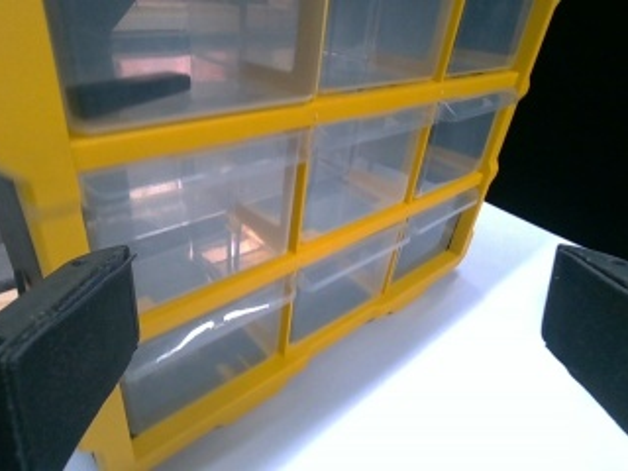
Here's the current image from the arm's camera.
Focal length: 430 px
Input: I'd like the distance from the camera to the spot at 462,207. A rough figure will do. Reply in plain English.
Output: The depth is 41 cm.
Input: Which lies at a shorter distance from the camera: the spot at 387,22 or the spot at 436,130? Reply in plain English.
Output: Pretty sure it's the spot at 387,22.
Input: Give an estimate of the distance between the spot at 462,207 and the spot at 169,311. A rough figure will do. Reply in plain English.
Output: Straight line: 30 cm.
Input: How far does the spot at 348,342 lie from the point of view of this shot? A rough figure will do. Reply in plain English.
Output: 37 cm from the camera.
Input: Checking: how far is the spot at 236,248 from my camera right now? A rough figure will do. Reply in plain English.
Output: Its depth is about 23 cm.
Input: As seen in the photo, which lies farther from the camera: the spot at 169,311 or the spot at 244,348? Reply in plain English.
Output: That's the spot at 244,348.
